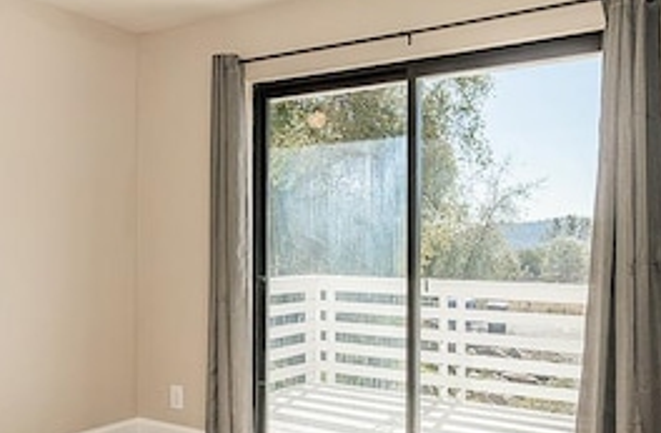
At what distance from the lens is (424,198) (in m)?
3.61

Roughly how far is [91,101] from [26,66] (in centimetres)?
45

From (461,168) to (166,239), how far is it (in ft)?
5.61

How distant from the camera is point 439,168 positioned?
3.60 metres

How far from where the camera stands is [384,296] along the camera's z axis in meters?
3.69

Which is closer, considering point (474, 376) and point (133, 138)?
point (474, 376)

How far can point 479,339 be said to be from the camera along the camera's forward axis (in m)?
3.50

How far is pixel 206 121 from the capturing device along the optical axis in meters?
4.13

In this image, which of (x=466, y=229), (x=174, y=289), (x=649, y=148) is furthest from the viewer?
(x=174, y=289)

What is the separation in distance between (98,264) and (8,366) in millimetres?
772

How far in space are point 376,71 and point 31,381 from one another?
2.31m

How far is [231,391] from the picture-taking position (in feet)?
12.5

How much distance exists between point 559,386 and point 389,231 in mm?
1014

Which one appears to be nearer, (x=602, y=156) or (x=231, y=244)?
(x=602, y=156)

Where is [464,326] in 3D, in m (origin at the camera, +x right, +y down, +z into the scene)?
(0.59, 0.51, 3.53)

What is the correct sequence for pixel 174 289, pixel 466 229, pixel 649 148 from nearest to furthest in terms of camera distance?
pixel 649 148, pixel 466 229, pixel 174 289

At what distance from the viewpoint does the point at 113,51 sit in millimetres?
4197

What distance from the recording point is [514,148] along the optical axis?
3.46 m

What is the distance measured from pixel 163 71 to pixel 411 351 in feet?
6.92

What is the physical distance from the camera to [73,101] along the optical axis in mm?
3919

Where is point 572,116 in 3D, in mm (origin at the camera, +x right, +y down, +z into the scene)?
(992, -416, 3341)

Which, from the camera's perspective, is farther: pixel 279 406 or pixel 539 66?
pixel 279 406

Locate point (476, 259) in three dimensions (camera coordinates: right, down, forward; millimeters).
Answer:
(640, 196, 3507)
